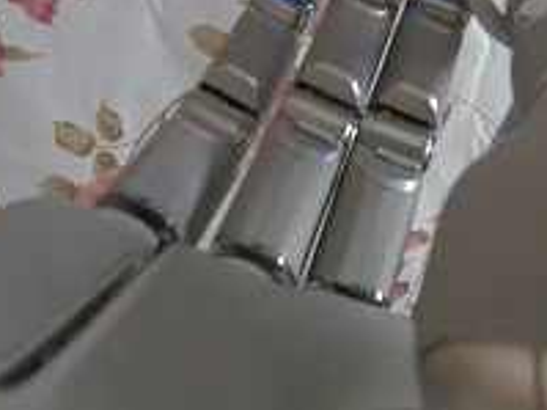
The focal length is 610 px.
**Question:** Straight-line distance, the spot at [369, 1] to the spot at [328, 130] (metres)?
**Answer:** 0.028 m.

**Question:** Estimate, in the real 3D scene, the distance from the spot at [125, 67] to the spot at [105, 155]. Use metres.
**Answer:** 0.050 m.

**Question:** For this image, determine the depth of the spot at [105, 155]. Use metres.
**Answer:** 0.374 m.

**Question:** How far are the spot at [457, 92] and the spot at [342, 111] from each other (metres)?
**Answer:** 0.283 m.

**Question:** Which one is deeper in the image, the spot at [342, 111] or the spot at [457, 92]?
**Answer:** The spot at [457, 92].

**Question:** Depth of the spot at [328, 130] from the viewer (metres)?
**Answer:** 0.111 m.

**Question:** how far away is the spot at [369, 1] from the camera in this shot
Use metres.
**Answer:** 0.119 m.

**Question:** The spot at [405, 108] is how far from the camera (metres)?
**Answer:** 0.113 m.

